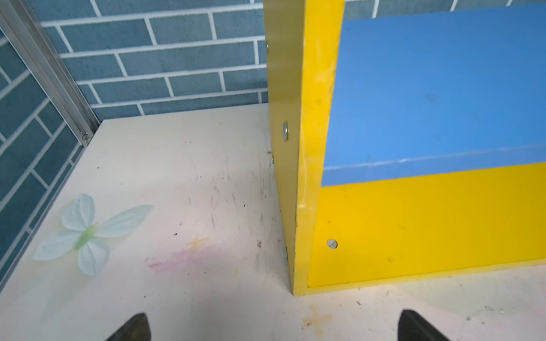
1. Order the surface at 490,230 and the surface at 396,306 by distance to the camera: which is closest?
surface at 396,306
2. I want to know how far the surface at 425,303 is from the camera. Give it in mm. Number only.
214
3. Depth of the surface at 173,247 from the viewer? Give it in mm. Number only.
263
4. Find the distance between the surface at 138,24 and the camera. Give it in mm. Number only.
375
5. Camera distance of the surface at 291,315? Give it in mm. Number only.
212
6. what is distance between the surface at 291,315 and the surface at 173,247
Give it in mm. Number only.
137
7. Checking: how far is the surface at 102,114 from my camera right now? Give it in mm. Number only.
463
